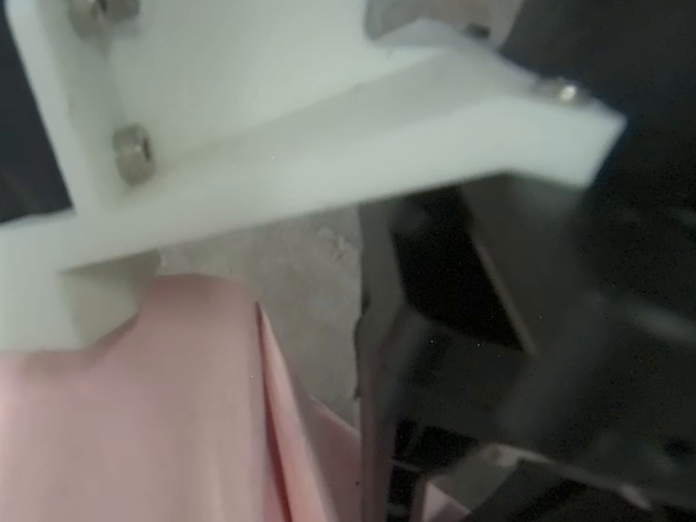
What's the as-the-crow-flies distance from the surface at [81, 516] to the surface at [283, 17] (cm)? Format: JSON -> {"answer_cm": 7.7}
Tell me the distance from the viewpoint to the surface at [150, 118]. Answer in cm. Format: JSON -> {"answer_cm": 7.7}
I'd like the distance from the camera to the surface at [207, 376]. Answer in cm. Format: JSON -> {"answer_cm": 9.4}
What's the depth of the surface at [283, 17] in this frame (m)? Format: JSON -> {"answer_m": 0.074}
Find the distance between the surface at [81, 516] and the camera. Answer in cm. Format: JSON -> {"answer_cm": 8.7}
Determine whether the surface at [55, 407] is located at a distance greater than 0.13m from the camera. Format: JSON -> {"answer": false}
